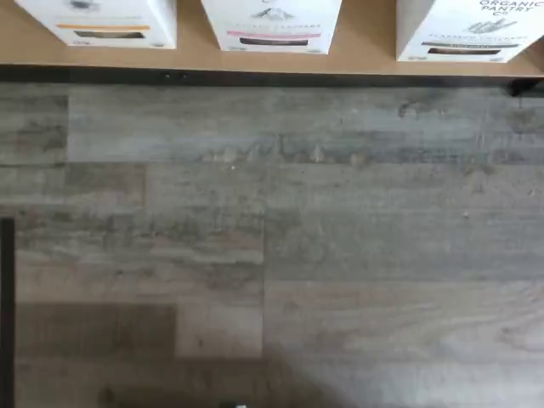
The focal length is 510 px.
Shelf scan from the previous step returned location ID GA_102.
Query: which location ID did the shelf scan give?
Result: It gave GA_102.
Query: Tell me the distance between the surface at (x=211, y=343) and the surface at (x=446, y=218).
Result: Around 32.8 cm, point to point.
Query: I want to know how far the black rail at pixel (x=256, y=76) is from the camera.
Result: 62.6 cm, roughly.
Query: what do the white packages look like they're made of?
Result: They look like printed cardboard.
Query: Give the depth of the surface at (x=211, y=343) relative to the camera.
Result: Maybe 63.0 cm.
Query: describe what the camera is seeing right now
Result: A grey wood-look floor or surface seen from above, with three white printed cartons on a tan shelf with a dark edge along the top of the view.
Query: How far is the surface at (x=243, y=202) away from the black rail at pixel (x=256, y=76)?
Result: I'd say 15.4 cm.
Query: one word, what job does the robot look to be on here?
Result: Shelving
